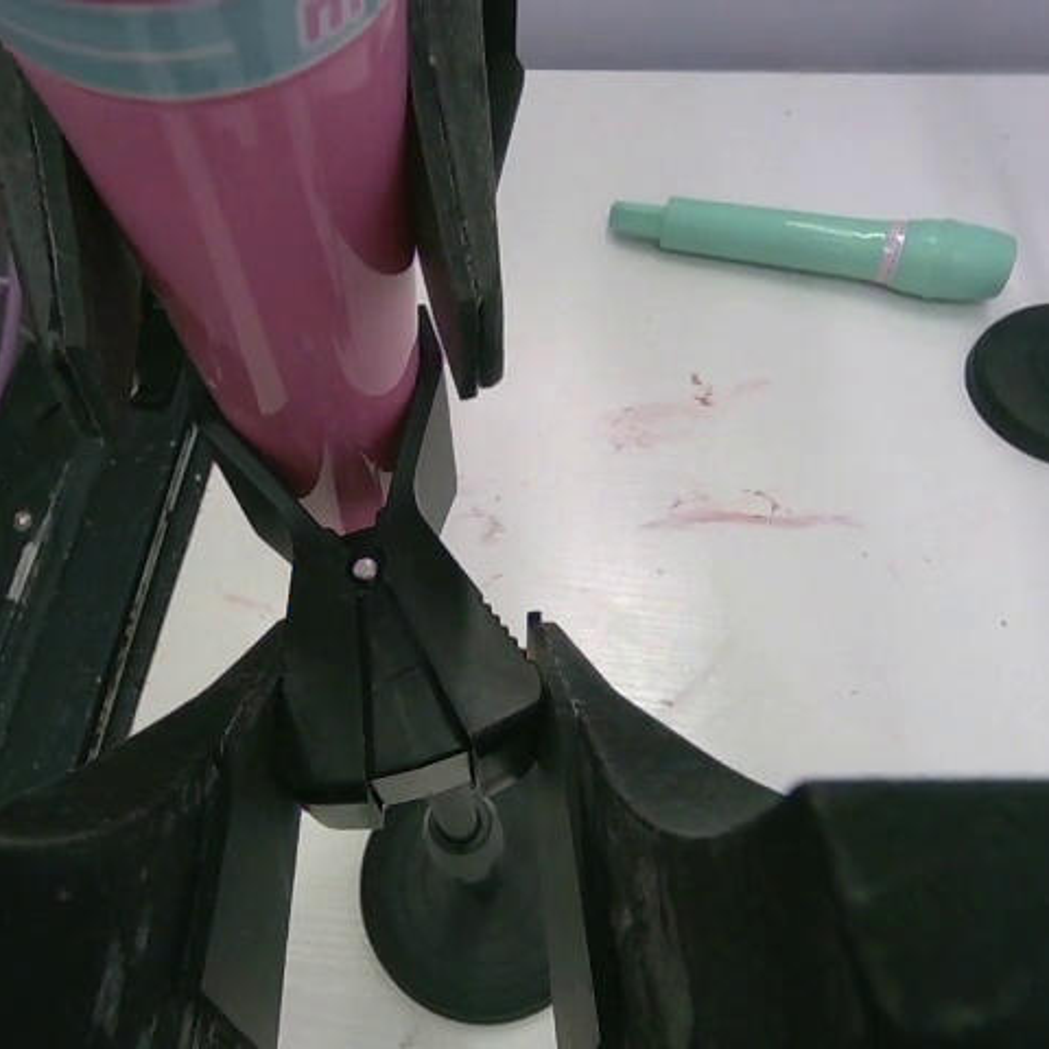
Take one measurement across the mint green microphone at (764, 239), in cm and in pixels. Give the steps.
Real size ~ 23.4 cm
Edges: (609, 222), (1011, 267)
Size in pixels = sqrt((1011 - 609)**2 + (267 - 222)**2) = 405 px
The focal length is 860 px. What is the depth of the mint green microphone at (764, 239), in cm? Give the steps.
Depth = focal length * real size / size in pixels = 860 * 23.4 / 405 = 49.7 cm
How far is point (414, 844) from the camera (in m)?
0.384
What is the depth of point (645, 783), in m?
0.079
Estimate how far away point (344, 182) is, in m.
0.086
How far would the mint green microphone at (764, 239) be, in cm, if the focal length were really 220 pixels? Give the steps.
Depth = focal length * real size / size in pixels = 220 * 23.4 / 405 = 12.7 cm
